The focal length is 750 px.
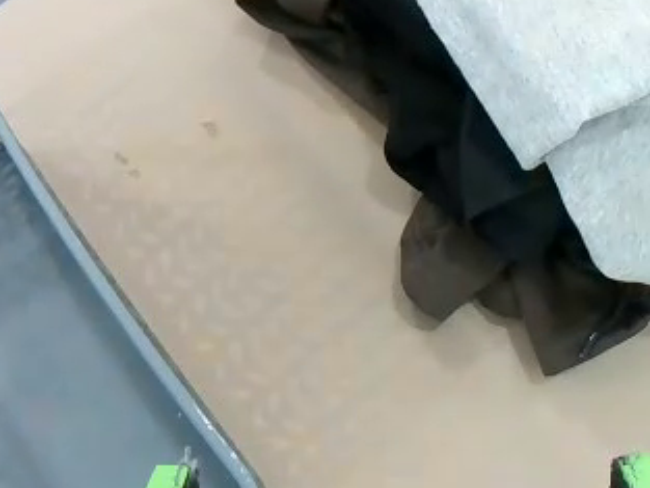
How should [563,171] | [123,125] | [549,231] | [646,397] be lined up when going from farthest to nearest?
[123,125], [646,397], [549,231], [563,171]

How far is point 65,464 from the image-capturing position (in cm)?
39.7

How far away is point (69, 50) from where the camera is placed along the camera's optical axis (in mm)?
484

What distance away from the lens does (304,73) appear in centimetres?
46.9

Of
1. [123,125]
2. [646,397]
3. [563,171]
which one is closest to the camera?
[563,171]

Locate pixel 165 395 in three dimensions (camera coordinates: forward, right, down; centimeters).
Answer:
(40.6, -8.9, 8.4)

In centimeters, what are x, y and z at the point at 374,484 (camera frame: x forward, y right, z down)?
(39.0, 2.5, 13.0)

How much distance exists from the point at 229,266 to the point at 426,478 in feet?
0.534

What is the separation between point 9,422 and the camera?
405 mm

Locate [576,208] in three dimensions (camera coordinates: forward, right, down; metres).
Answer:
(0.314, 0.109, -0.015)

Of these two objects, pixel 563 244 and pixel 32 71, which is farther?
pixel 32 71

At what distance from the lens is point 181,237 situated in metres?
0.438

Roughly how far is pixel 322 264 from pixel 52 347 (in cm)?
16.6

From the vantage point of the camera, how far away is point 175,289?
0.428 meters

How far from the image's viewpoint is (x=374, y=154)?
0.450m

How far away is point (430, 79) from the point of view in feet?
1.250

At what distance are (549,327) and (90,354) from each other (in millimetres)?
256

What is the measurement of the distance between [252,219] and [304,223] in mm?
31

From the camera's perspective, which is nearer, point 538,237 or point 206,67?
point 538,237

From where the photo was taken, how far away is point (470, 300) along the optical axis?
0.419 meters

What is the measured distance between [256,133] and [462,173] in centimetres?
15.7

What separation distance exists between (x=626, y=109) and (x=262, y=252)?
0.222 metres

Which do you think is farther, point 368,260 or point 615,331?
point 368,260
